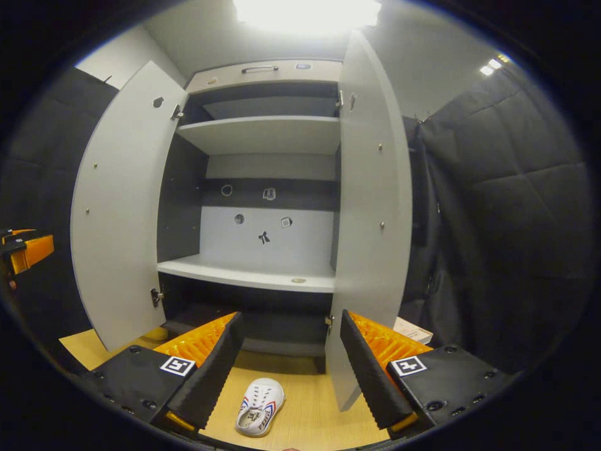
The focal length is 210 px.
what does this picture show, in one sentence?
A fisheye view past black and orange gripper fingers of an open cabinet with a white shoe on the floor in front of it.
Find the distance between the point at (257, 183) and the camera.
71.5 cm.
Looking at this photo, what's the depth of the grey shoe cabinet at pixel (267, 188)?
71.5 cm.
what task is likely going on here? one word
Tidying
Report the depth value at the point at (364, 292).
23.0 cm.
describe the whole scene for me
A tall cabinet stands with both doors open, showing mostly empty shelves with a few small stickers or marks on the back panel. A white shoe sits on the light wood-look floor in front, between two black and orange gripper fingers. Dark fabric hangs on either side and a bright light is on overhead.
